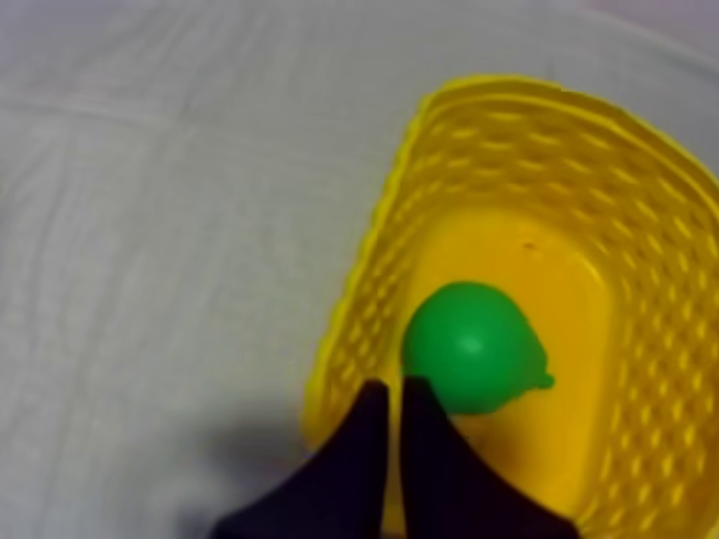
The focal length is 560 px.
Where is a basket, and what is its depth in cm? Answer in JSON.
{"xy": [548, 202], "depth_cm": 31.9}
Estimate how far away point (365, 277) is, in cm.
20.4
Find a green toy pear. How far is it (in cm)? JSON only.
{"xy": [472, 350], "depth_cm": 24.2}
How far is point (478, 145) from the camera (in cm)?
27.8
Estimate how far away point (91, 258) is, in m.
0.271
